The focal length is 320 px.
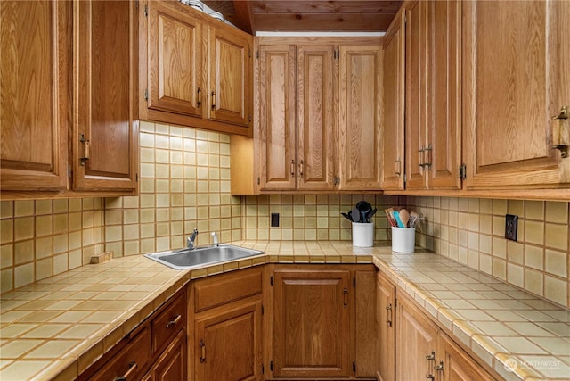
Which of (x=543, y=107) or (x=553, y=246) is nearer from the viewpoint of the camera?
(x=543, y=107)

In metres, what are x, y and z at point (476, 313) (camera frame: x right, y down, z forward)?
(0.63, 0.40, 1.05)

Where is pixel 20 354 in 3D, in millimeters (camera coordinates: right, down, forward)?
(-650, 402, 788)

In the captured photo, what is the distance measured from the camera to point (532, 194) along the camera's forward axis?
0.87 meters

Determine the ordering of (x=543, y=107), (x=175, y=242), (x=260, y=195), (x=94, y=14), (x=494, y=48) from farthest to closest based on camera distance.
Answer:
(x=260, y=195), (x=175, y=242), (x=94, y=14), (x=494, y=48), (x=543, y=107)

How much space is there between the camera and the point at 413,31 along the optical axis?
167 centimetres

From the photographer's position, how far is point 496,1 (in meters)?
1.02

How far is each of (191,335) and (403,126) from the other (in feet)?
5.22

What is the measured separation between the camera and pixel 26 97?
2.97 ft

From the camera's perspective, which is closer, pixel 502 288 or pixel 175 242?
pixel 502 288

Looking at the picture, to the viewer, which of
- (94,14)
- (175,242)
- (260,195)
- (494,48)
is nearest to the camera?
(494,48)

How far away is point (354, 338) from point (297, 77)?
171cm

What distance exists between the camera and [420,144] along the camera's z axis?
5.19 ft

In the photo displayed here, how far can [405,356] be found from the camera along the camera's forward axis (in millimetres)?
1479

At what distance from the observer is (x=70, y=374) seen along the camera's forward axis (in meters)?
0.76

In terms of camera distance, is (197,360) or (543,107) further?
(197,360)

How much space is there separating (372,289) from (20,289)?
173cm

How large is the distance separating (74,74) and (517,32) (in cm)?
141

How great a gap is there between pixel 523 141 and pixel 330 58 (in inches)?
58.9

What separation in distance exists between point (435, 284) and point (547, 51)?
36.3 inches

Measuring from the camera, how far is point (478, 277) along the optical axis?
147 centimetres

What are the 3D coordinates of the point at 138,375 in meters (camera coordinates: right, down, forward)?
(-0.51, 0.64, 1.12)

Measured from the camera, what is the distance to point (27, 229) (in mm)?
1325
